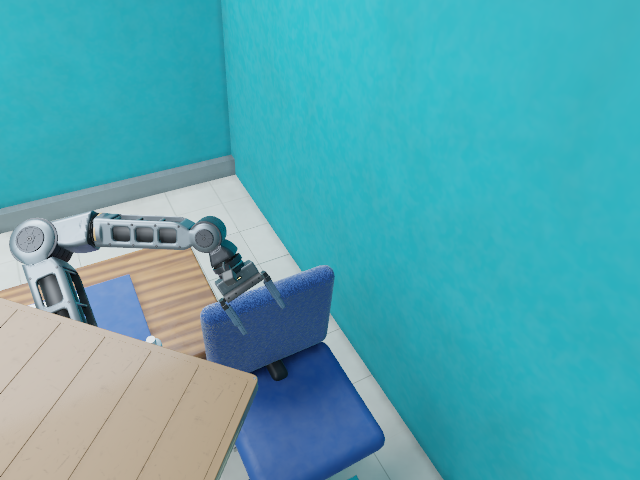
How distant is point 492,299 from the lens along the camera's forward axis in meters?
1.420

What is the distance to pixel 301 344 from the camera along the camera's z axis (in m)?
1.685

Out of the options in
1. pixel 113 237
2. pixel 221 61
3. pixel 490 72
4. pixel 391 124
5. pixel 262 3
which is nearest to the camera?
pixel 113 237

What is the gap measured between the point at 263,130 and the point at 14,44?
125.3 centimetres

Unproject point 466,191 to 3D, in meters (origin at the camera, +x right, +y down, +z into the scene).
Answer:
(0.418, -0.138, 1.383)

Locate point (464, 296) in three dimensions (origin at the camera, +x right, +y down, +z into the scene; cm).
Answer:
(45.6, 17.8, 153.2)

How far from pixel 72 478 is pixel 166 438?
0.135 meters

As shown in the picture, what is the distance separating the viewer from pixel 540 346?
130.5 cm

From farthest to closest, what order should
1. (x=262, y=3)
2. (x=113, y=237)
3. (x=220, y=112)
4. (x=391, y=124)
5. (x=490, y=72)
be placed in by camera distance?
1. (x=220, y=112)
2. (x=262, y=3)
3. (x=391, y=124)
4. (x=490, y=72)
5. (x=113, y=237)

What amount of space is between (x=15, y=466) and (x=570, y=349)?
118.9cm

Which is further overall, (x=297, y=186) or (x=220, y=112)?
(x=220, y=112)

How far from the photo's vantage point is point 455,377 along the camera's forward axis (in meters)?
1.712

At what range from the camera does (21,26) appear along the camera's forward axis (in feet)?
7.541

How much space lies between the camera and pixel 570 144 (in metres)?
1.051

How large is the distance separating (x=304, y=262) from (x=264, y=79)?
0.992 metres

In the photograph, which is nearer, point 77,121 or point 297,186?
point 297,186

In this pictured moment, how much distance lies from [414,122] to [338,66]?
0.463m

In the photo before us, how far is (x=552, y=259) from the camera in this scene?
1185mm

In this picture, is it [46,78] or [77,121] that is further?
[77,121]

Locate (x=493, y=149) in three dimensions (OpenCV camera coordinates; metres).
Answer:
(0.447, -0.233, 1.248)

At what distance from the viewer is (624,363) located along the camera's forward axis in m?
1.092

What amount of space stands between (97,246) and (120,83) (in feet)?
6.452

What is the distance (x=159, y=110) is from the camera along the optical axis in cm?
290.3
